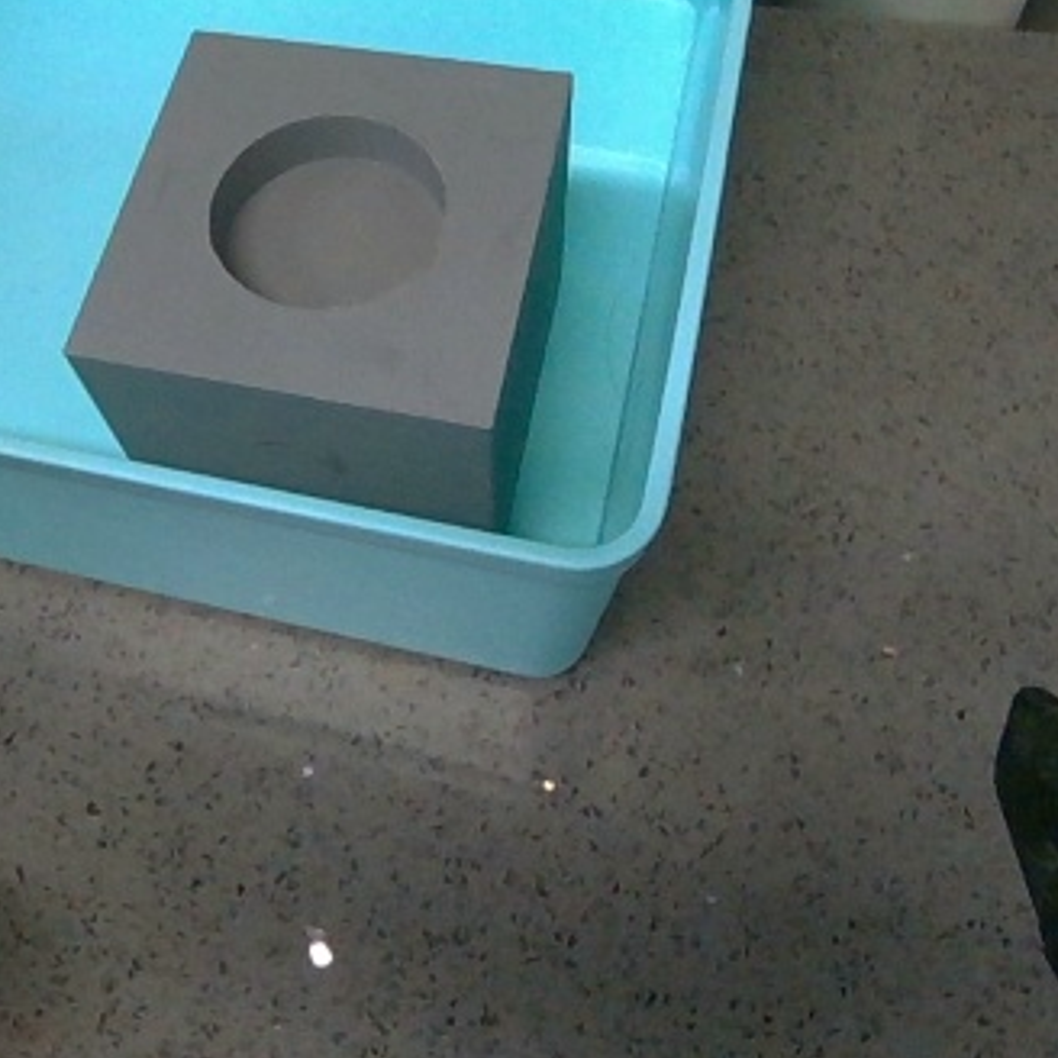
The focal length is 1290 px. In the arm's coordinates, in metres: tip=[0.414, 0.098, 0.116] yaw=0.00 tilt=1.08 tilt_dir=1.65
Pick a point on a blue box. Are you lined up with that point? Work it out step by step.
Blue box: pixel (275, 556)
Going straight down, the gripper lands at: (506, 1039)
Offset right in the picture ≈ -0.039 m
Offset up in the picture ≈ 0.081 m
Picture right, in the arm's axes = (cos(yaw), sin(yaw)) = (cos(0.00), sin(0.00)) = (1.000, 0.000)
Picture up, in the arm's axes = (-sin(yaw), cos(yaw)) = (0.000, 1.000)
Move = offset right * picture right + offset up * picture up = -0.039 * (1.000, 0.000) + 0.081 * (0.000, 1.000) = (-0.039, 0.081) m
New position = tip + move = (0.414, 0.098) + (-0.039, 0.081) = (0.375, 0.179) m
Distance to move = sqrt((-0.039)^2 + 0.081^2) = 0.090 m
Lined up (within 0.02 m)? 0.090 >= 0.02, so no
